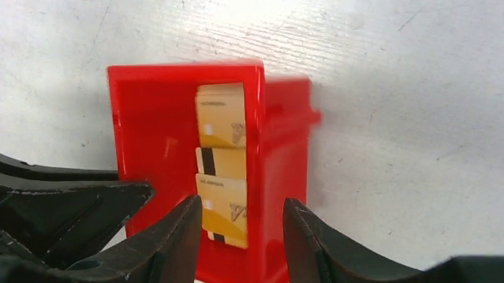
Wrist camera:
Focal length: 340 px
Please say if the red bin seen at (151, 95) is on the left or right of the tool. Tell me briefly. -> Left, judging by the image.
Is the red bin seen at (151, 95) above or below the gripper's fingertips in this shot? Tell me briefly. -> In the shot, the red bin seen at (151, 95) is above the gripper's fingertips.
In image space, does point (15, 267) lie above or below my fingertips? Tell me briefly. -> Point (15, 267) appears below the fingertips in the camera image.
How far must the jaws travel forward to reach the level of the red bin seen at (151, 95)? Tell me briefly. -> 9.1cm in the pointing direction.
